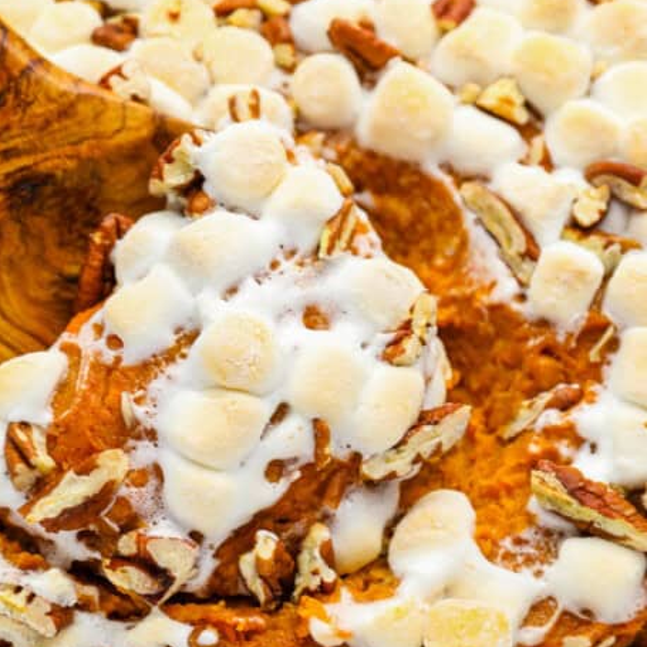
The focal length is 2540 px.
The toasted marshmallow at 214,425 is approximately 1.3cm in width.
